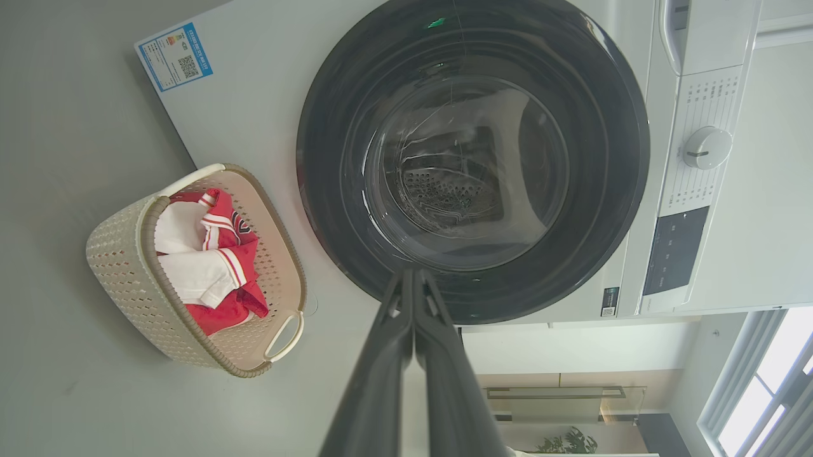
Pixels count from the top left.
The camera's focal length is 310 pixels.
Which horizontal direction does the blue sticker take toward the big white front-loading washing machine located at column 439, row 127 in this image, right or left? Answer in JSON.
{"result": "right"}

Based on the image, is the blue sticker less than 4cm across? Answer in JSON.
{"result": false}

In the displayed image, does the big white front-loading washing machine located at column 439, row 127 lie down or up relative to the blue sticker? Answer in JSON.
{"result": "down"}

